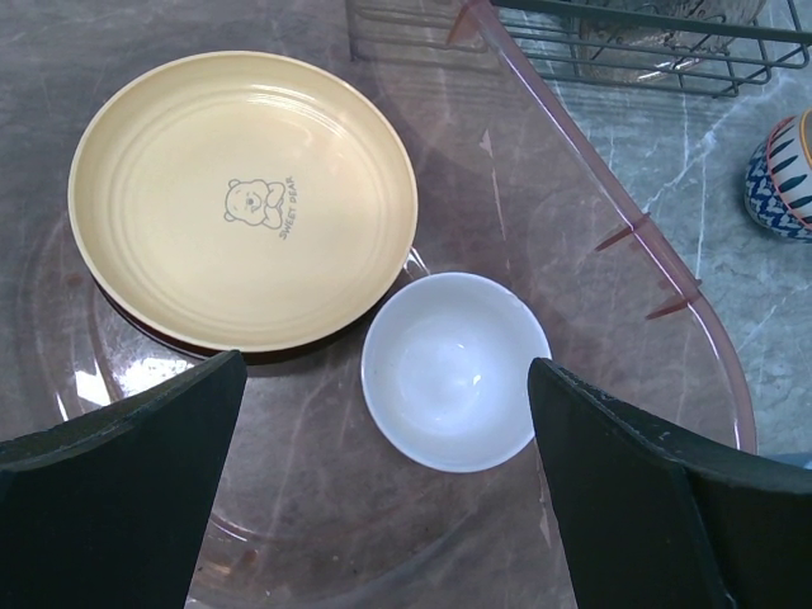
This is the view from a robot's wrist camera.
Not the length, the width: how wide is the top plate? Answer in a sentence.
I'd estimate 0.198 meters.
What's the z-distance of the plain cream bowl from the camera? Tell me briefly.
Maybe 0.329 meters.
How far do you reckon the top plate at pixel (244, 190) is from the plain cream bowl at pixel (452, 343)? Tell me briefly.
Best guess: 0.167 meters.
